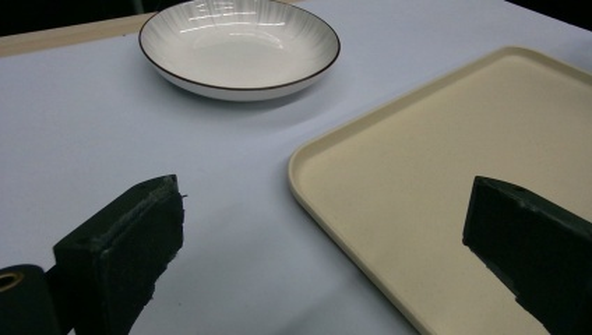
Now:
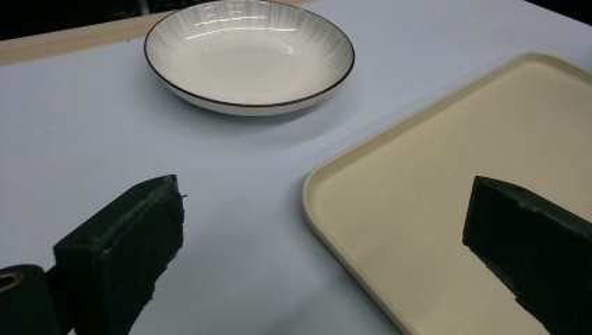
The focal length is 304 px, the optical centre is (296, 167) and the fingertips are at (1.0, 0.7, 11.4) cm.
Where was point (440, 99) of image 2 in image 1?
[423, 87]
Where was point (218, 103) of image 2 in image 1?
[210, 87]
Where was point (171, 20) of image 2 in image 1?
[164, 14]
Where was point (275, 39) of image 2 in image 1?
[266, 33]
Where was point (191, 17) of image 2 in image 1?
[185, 12]
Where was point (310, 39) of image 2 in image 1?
[299, 33]
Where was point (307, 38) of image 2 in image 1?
[296, 32]
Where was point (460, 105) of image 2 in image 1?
[443, 94]
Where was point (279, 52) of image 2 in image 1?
[270, 45]
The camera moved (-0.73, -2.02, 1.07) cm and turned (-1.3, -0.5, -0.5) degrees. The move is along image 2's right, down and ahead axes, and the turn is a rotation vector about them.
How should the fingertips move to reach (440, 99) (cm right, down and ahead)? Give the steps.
In image 1: (423, 87)
Lens distortion: small
Without the rotation = (423, 87) rotated by (1.3, 0.5, 0.5) degrees = (428, 80)
Parallax in y = 80 − 99 = -19 px
Pixels from centre = 80 − 167 = -87 px
Depth = (focal length × move down − pixels from centre × move ahead) / parallax = (304 × (-2.02) − (-87) × 1.07) / (-19) = (-614.08 − (-93.09)) / (-19) = -520.99 / (-19) = 27.4 cm
Right of the camera = (x − centre x) × depth / focal length = (440 − 296) × 27.4 / 304 = 13.0 cm
Down from the camera = (y − centre y) × depth / focal length = (99 − 167) × 27.4 / 304 = -6.1 cm
From the fingertips = (right, down, depth) − fingertips = (13.0, -6.1, 27.4) − (1.0, 0.7, 11.4) = (12.0, -6.8, 16.0) cm
If I closed now, would that point be between the fingertips? no
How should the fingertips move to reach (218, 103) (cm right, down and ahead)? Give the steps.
In image 1: (210, 87)
Lens distortion: small
Without the rotation = (210, 87) rotated by (1.3, 0.5, 0.5) degrees = (213, 79)
Parallax in y = 79 − 103 = -24 px
Pixels from centre = 79 − 167 = -88 px
Depth = (focal length × move down − pixels from centre × move ahead) / parallax = (304 × (-2.02) − (-88) × 1.07) / (-24) = (-614.08 − (-94.16)) / (-24) = -519.92 / (-24) = 21.7 cm
Right of the camera = (x − centre x) × depth / focal length = (218 − 296) × 21.7 / 304 = -5.6 cm
Down from the camera = (y − centre y) × depth / focal length = (103 − 167) × 21.7 / 304 = -4.6 cm
From the fingertips = (right, down, depth) − fingertips = (-5.6, -4.6, 21.7) − (1.0, 0.7, 11.4) = (-6.6, -5.3, 10.3) cm
If I closed now, would that point be between the fingertips? no
